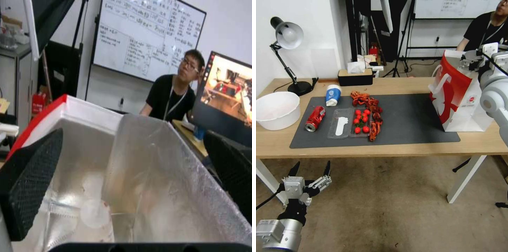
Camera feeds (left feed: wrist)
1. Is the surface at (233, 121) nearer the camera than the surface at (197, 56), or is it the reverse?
surface at (233, 121)
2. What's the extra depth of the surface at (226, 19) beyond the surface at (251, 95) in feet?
5.2
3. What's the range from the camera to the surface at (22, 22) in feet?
6.7
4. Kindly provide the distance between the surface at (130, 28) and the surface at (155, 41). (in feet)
1.3
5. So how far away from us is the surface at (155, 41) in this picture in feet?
8.0
